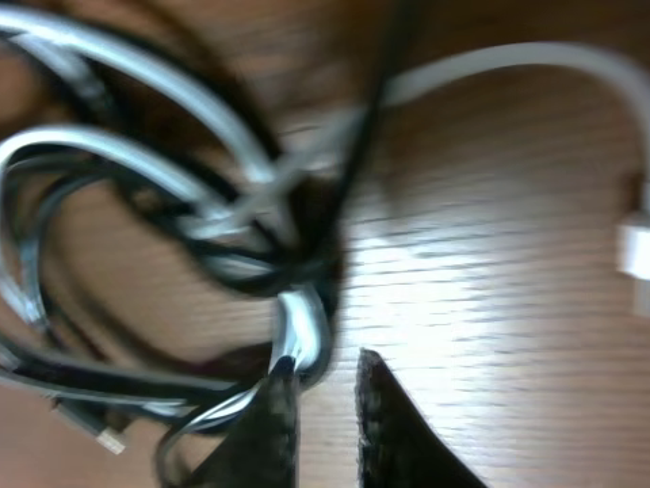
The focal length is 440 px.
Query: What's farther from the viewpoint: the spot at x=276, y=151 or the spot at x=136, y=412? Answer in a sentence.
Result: Checking the spot at x=276, y=151 against the spot at x=136, y=412, the farther from the camera turns out to be the spot at x=136, y=412.
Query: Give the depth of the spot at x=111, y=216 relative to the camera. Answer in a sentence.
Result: The spot at x=111, y=216 has a depth from the camera of 5.1 inches.
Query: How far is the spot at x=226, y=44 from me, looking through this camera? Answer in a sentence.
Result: The camera sees the spot at x=226, y=44 at a depth of 3.9 inches.
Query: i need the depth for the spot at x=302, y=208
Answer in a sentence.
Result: From the lens, the spot at x=302, y=208 is about 4.5 inches away.
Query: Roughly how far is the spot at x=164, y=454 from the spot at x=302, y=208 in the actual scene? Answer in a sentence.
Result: The spot at x=302, y=208 lies at a distance from the spot at x=164, y=454 of about 5.0 inches.
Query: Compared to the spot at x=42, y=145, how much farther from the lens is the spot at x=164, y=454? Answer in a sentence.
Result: Along the optical axis, the spot at x=164, y=454 is offset behind the spot at x=42, y=145 by 2.4 inches.
